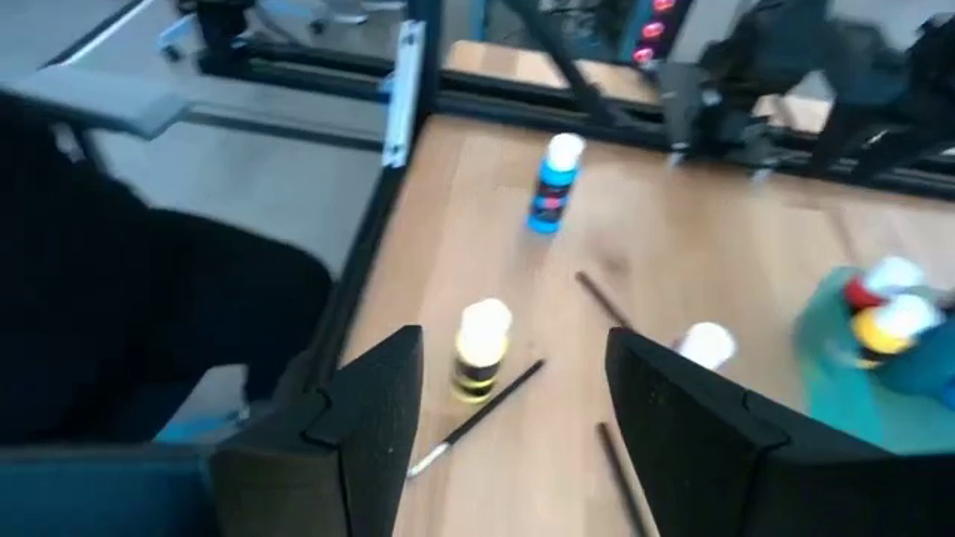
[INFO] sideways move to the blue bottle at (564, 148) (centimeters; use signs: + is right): 7
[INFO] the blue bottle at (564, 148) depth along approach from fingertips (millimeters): 332
